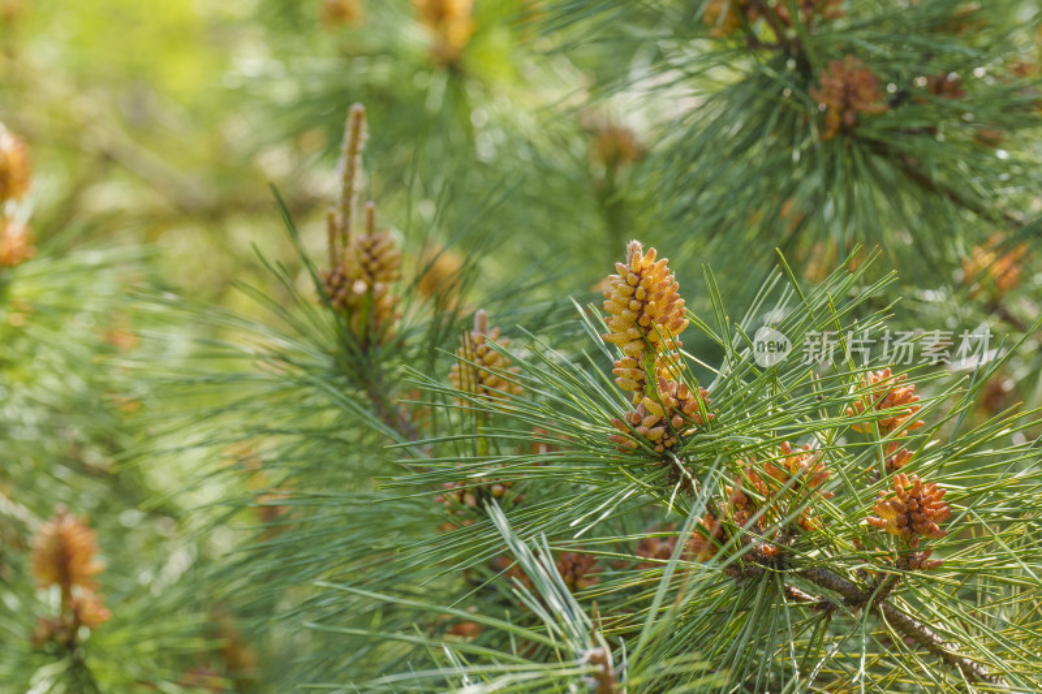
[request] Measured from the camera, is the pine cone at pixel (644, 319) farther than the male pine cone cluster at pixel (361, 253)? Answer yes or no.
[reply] No
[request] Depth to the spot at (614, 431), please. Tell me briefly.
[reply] Close to 38.5 centimetres.
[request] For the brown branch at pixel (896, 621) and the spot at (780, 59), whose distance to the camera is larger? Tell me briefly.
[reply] The spot at (780, 59) is further away.
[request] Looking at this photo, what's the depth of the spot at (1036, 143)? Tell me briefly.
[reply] It's about 56.8 centimetres away.
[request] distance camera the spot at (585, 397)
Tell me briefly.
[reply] Roughly 39.7 centimetres.
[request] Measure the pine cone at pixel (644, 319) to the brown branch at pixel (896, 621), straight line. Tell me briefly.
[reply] Estimated: 11.5 centimetres.
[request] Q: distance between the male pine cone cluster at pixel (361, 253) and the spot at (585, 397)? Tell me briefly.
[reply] Approximately 12.8 centimetres.
